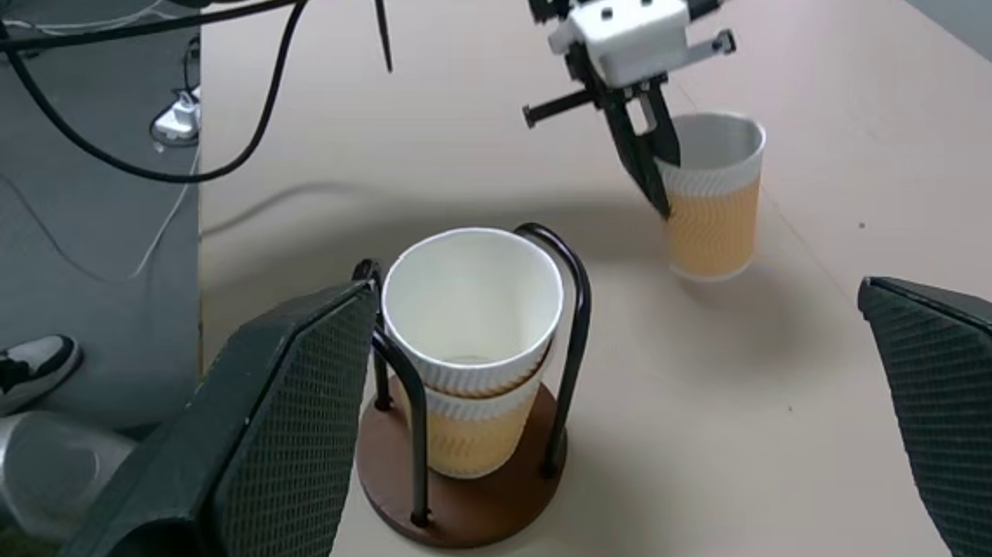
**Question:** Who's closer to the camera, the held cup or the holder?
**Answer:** the holder

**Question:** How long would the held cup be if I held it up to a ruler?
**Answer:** approximately 99mm

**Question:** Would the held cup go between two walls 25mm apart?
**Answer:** no

